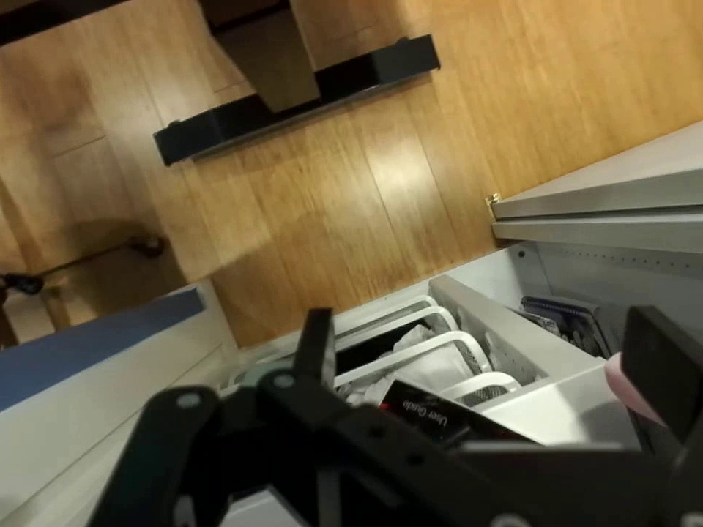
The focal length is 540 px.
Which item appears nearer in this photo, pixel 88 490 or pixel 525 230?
pixel 88 490

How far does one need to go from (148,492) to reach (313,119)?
1.167 meters

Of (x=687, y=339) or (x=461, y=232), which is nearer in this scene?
(x=687, y=339)

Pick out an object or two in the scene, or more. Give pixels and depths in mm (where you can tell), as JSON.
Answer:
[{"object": "topmost white-rimmed mesh tray", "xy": [487, 380]}, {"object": "flat black booklet", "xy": [436, 420], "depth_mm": 387}]

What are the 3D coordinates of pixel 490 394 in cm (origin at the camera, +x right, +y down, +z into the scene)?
(12.0, 11.4, 45.9)

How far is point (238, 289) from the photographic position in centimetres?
123.0

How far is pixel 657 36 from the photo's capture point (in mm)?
1155

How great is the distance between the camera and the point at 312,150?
1201 mm

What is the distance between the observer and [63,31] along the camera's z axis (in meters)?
1.220

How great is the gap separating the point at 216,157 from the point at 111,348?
62.1 centimetres

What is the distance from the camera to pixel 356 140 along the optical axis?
3.918 feet

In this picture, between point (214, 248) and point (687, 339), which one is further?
point (214, 248)

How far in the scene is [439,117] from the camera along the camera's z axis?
1.183 meters

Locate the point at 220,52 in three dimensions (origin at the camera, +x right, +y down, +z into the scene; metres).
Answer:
(-0.288, -0.466, 1.204)

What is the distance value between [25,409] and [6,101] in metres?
1.004

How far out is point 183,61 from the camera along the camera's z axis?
1.208 meters

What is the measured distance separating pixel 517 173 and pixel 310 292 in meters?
0.535

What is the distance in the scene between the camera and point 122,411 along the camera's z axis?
65.1cm
